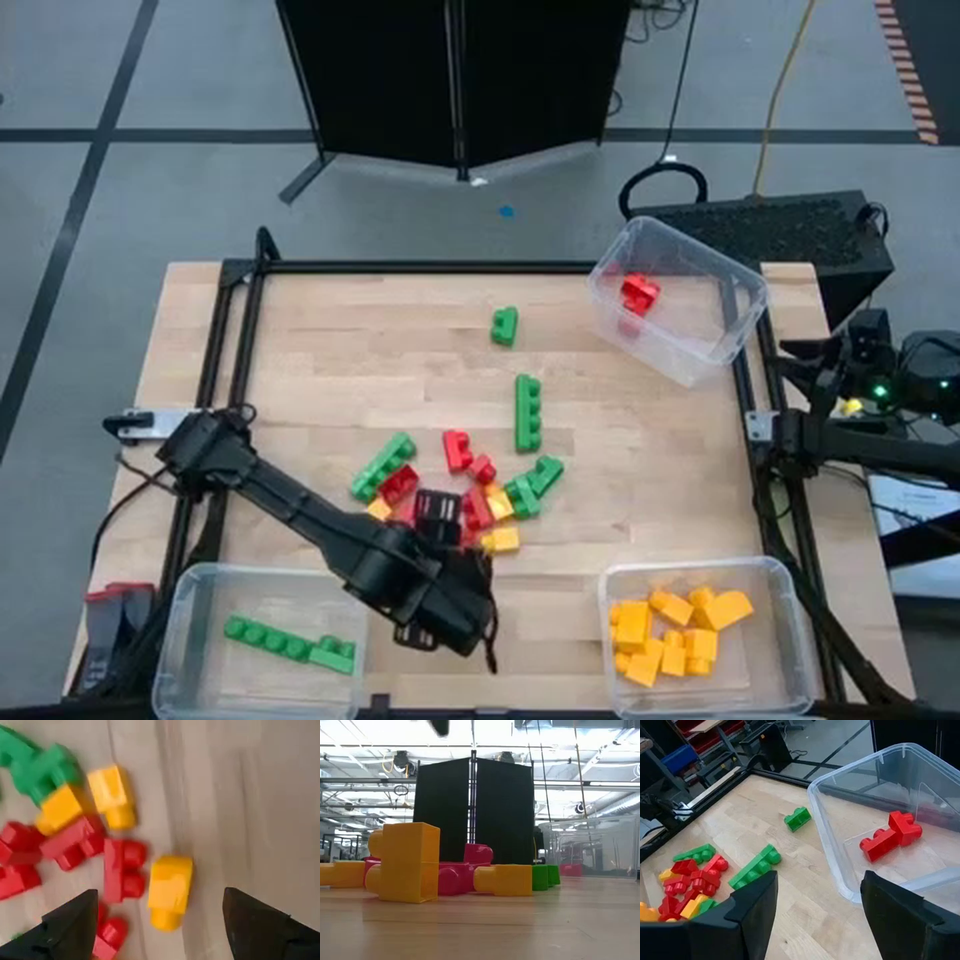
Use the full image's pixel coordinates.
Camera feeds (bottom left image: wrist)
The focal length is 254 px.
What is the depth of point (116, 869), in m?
0.248
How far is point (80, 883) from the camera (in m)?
0.293
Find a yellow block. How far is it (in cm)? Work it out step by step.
Location: (170, 889)
Endpoints: (165, 931), (173, 855)
Span in pixels = √((173 - 165)² + (931 - 855)²) = 76 px
True span ≈ 6.6 cm
Depth = focal length × true span / span in pixels = 254 × 6.6 / 76 = 22.1 cm
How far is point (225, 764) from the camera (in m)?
0.238
